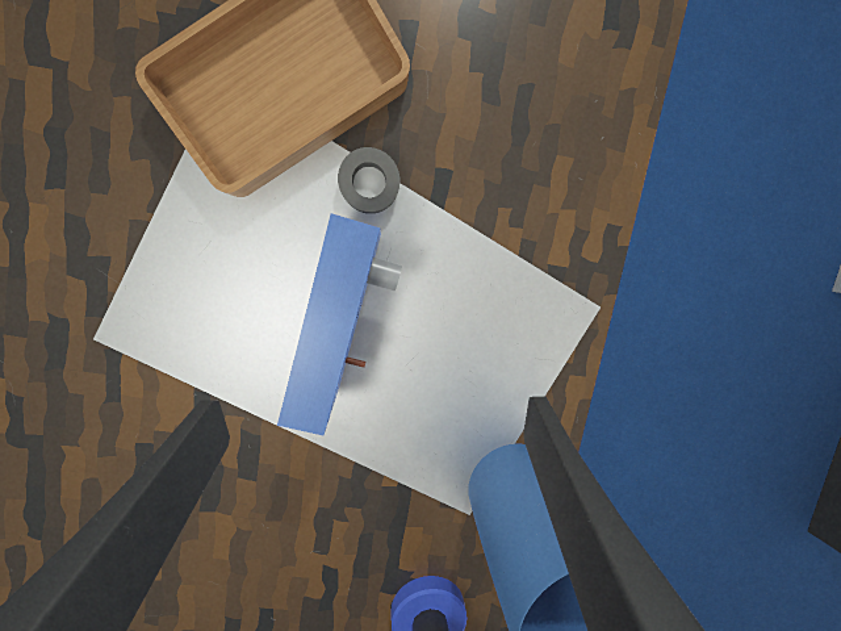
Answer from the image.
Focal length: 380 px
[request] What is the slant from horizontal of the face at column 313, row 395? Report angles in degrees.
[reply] 0°
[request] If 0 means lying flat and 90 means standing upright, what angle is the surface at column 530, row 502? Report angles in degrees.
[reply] 89°
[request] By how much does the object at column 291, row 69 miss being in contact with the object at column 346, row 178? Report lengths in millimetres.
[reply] 23 mm
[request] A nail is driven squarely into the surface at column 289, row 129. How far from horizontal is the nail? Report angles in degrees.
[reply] 90°
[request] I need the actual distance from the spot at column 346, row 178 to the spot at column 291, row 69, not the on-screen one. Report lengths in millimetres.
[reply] 108 mm
